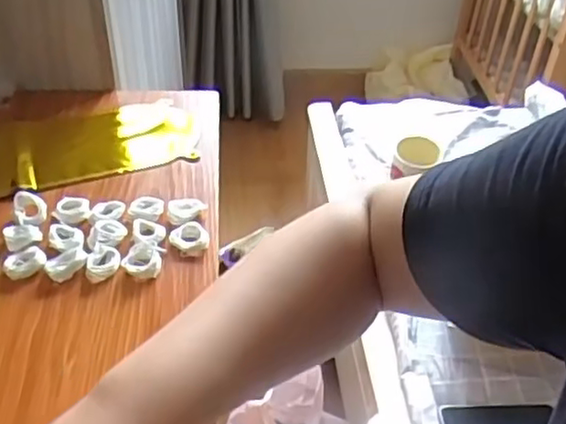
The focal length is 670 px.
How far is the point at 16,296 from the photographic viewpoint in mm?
498

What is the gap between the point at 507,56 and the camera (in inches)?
66.46

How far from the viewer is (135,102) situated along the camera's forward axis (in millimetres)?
727

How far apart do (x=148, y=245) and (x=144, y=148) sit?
16.7cm

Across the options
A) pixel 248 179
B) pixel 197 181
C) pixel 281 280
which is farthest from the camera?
pixel 248 179

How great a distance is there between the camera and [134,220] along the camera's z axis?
554 mm

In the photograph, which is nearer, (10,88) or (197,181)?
(197,181)

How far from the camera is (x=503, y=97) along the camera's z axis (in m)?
1.74

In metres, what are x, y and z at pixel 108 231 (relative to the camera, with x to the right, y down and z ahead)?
(-0.143, 0.016, 0.549)

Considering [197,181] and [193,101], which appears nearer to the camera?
[197,181]

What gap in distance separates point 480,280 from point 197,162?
354mm

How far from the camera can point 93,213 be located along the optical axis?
56.7 centimetres

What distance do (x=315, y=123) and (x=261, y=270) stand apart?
0.96 m

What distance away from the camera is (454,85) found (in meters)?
2.03

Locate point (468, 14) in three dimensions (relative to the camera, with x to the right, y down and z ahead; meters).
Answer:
(0.508, -0.541, 1.849)

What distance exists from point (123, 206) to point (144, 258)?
74 mm

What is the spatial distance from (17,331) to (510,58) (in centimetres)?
150.8

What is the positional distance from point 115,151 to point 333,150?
29.37 inches

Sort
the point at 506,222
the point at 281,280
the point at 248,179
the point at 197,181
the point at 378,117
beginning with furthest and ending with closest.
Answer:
the point at 248,179 > the point at 378,117 > the point at 197,181 > the point at 281,280 > the point at 506,222

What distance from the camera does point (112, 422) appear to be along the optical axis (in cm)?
31.8

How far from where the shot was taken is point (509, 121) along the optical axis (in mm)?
1337

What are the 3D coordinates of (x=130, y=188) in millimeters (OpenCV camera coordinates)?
(-143, -22, 629)

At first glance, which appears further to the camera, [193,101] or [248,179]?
[248,179]
